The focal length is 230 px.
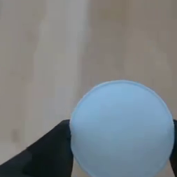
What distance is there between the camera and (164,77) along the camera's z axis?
226 mm

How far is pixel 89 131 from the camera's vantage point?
95 mm

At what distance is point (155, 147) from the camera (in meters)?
0.092

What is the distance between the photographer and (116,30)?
241 millimetres

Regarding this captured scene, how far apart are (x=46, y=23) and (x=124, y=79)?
102 millimetres

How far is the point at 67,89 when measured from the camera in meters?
0.225

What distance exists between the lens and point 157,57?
23.2 centimetres

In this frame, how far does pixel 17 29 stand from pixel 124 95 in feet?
0.603

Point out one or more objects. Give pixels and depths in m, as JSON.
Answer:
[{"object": "medicine bottle", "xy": [120, 131], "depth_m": 0.094}, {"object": "white cap", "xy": [85, 147], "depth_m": 0.095}]

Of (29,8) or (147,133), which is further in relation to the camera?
(29,8)

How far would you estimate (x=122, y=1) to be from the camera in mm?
249

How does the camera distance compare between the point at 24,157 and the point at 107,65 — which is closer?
the point at 24,157

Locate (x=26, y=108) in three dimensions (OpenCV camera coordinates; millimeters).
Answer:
(-59, 19, 221)

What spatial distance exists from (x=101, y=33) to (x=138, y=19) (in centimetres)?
4.4

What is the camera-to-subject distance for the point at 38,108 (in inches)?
8.71

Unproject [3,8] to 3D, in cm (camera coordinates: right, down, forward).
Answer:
(-9.1, -8.6, 25.0)

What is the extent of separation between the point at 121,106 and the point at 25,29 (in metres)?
0.182
